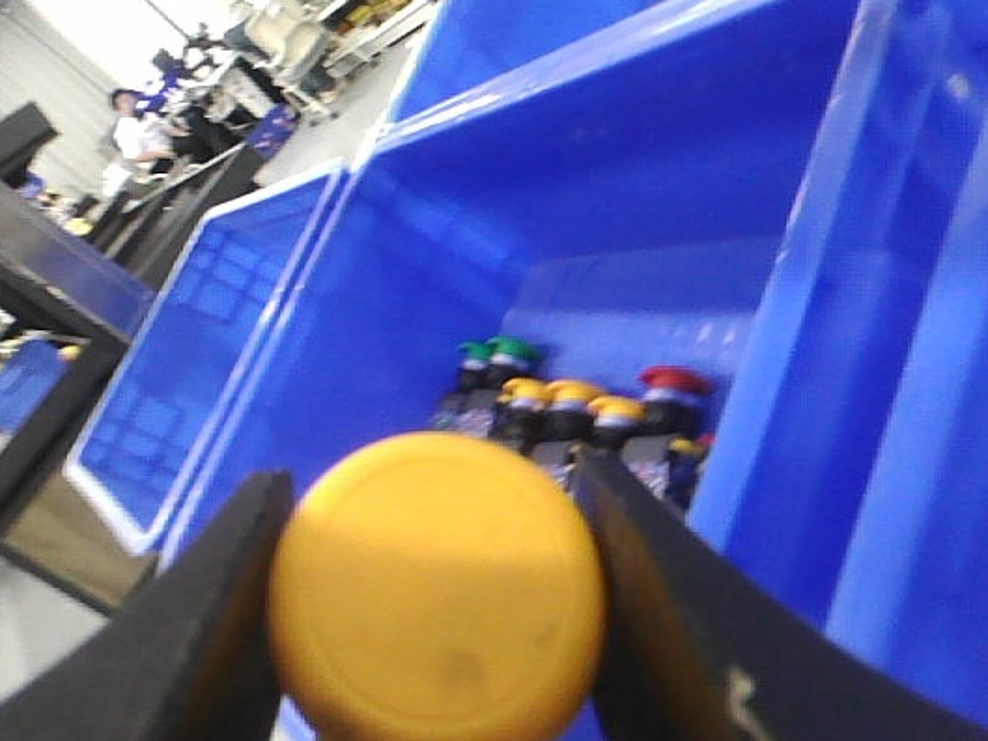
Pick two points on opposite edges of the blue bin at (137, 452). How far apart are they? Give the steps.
Physical size ≈ 32.4 cm
Edge pixels: (105, 515), (275, 187)
Size in pixels = √((275 − 105)² + (515 − 187)²) = 369 px
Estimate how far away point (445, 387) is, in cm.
68.0
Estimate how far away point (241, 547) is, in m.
0.091
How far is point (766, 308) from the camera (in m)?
0.273
